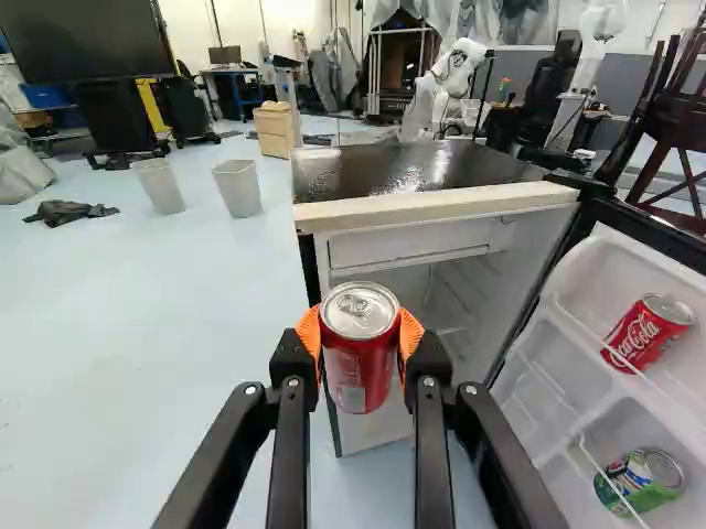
**Question:** Tell me if the red can at column 360, row 370 is nearer to the camera than 10 centimetres. Yes or no?
**Answer:** no

**Question:** Tell me if the spot at pixel column 169, row 99 is nearer to the camera than 200 centimetres. Yes or no?
**Answer:** no

**Question:** Tell me if the spot at pixel column 204, row 46 is nearer to the camera than 380 centimetres. Yes or no?
**Answer:** no

**Question:** Tell me if the spot at pixel column 202, row 364 is nearer to the camera than 200 centimetres. Yes or no?
**Answer:** yes

**Question:** Tell me if the spot at pixel column 535, row 326 is nearer to the camera than 20 centimetres. Yes or no?
**Answer:** no

